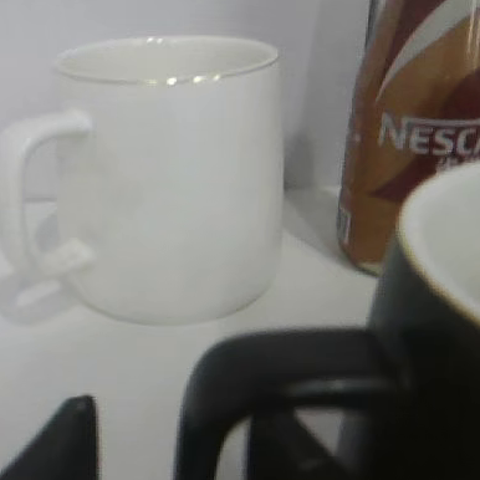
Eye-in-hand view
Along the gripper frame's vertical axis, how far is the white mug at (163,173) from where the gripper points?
Up: 3.2 cm.
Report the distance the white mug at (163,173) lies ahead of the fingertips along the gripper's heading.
9.8 cm.
